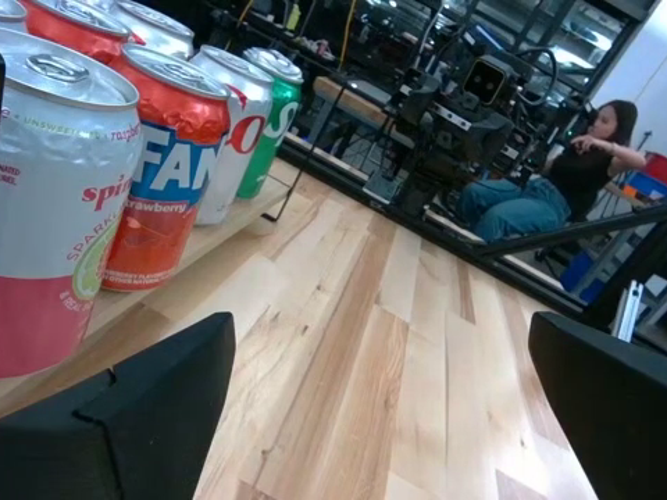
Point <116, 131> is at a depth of 165 mm.
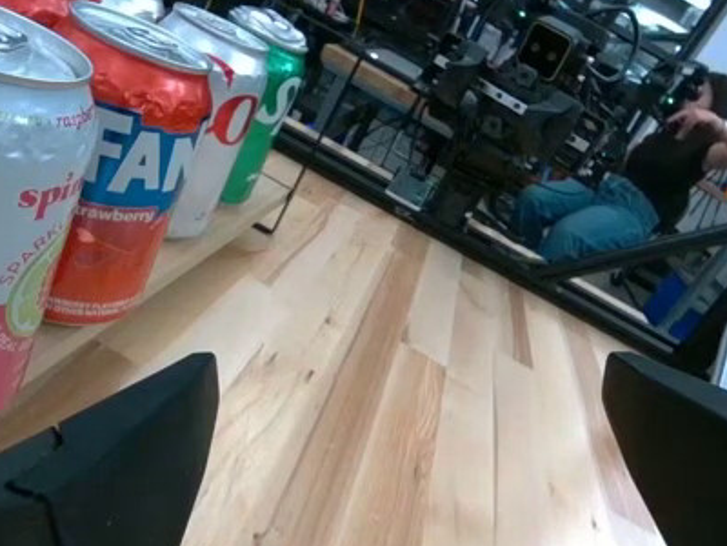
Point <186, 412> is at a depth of 90 mm.
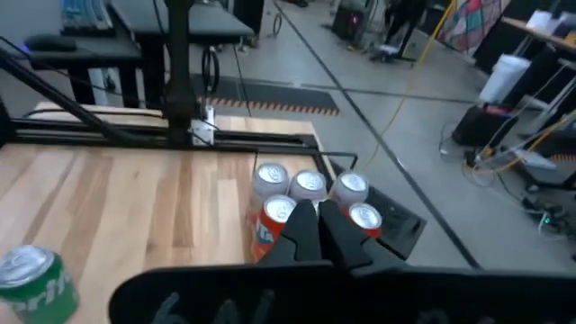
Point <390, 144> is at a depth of 2711 mm.
